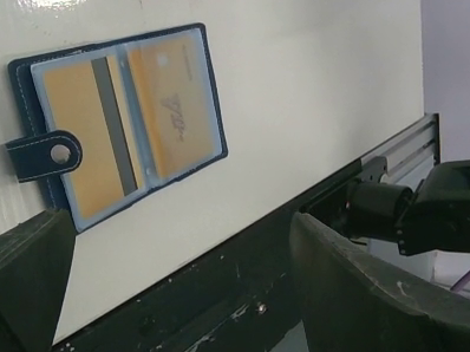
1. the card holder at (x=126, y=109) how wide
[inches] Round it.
roughly 4 inches
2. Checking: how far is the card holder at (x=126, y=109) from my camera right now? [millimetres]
Somewhere near 285 millimetres.
